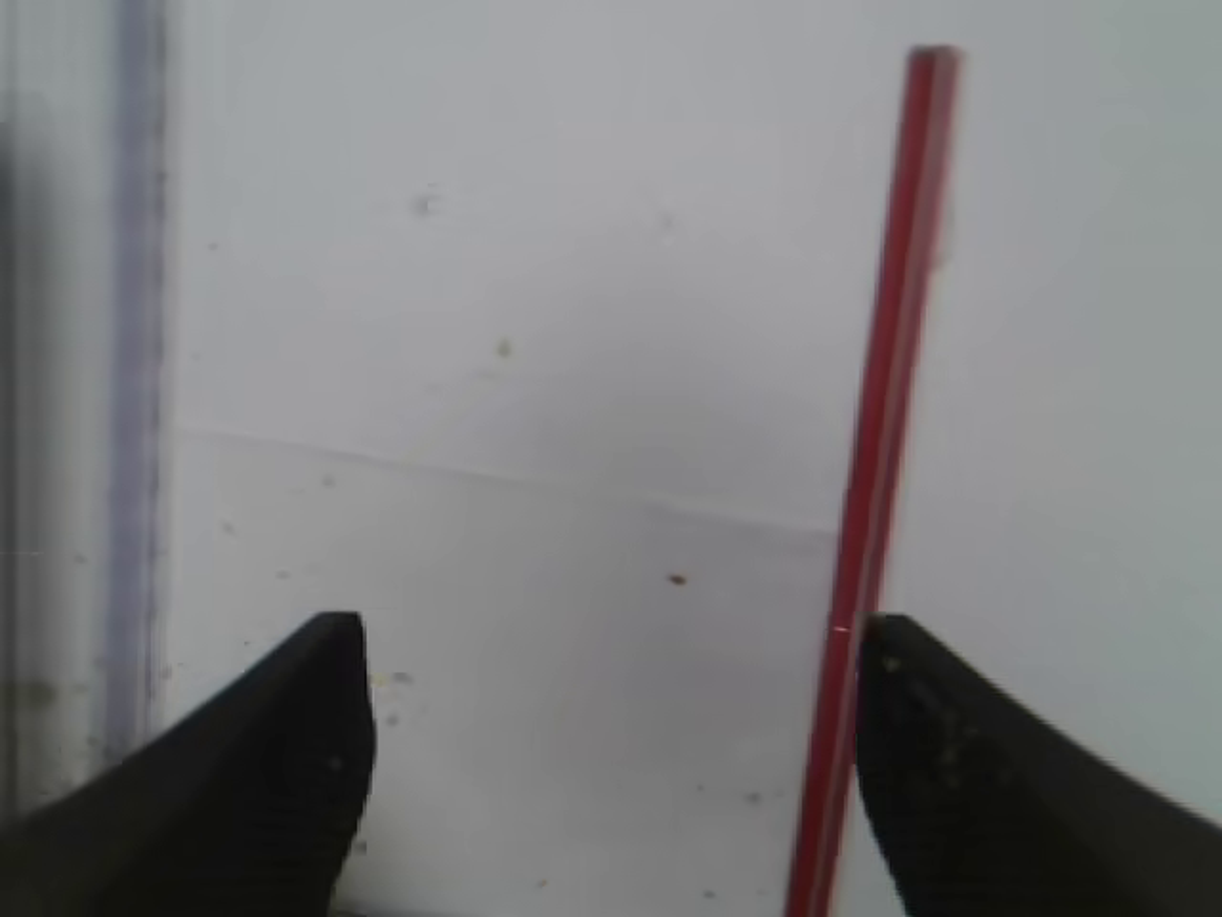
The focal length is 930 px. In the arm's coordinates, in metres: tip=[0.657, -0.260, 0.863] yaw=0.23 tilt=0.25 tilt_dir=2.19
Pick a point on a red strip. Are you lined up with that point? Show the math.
Red strip: pixel (923, 148)
Spot straight below the gripper: (650, 516)
Offset right in the picture: about 0.055 m
Offset up in the picture: about 0.080 m
Picture right, in the arm's axes = (cos(yaw), sin(yaw)) = (cos(0.23), sin(0.23)) = (0.974, 0.228)
Picture up, in the arm's axes = (-sin(yaw), cos(yaw)) = (-0.228, 0.974)
Move = offset right * picture right + offset up * picture up = 0.055 * (0.974, 0.228) + 0.080 * (-0.228, 0.974) = (0.035, 0.090) m
Target = tip + move = (0.657, -0.260) + (0.035, 0.090) = (0.692, -0.170) m
Distance to move = sqrt(0.035^2 + 0.090^2) = 0.097 m
Lined up (within 0.02 m)? 0.097 >= 0.02, so no
